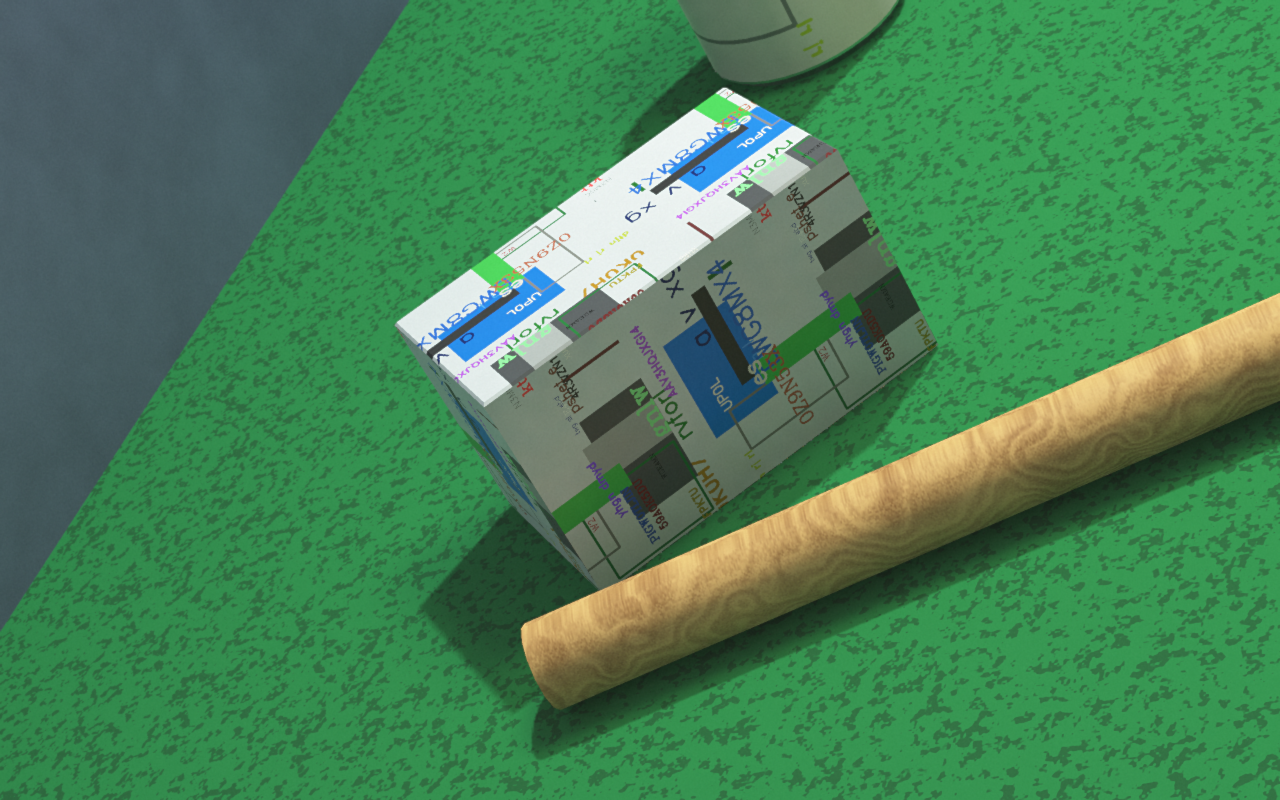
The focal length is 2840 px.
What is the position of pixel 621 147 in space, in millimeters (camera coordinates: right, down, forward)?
(-7, -89, 998)

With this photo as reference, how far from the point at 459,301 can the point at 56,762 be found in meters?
0.193

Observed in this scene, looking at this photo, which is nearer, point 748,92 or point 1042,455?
point 1042,455

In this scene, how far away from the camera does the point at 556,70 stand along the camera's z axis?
107.1 cm

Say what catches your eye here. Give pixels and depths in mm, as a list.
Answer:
- box [670, 334]: 773 mm

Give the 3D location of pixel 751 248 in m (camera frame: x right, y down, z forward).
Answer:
(0.030, -0.041, 0.775)

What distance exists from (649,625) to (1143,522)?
0.130 m

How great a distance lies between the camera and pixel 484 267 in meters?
0.815

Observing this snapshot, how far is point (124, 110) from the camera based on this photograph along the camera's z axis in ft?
3.365

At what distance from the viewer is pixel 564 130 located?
1029mm

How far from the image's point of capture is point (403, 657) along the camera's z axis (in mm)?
816

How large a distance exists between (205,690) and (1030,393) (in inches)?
10.41

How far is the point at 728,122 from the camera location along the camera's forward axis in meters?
0.815

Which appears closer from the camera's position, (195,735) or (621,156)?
(195,735)

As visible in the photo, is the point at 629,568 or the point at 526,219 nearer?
the point at 629,568

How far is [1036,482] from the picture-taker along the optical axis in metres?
0.721

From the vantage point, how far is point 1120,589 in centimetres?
69.6

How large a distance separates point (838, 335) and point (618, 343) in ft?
0.224
